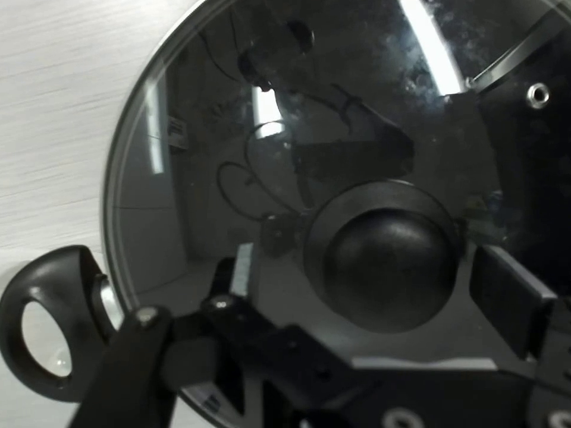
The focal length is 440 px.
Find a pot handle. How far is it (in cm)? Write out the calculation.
Position in the image: (59, 281)
Edges: (24, 385), (89, 249)
Span in the image = sqrt((89 - 24)^2 + (385 - 249)^2) = 151 px
True span: about 7.5 cm
Distance = focal length * true span / span in the image = 440 * 7.5 / 151 = 21.9 cm
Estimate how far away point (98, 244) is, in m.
0.322
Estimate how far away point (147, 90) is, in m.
0.190
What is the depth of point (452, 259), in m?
0.152
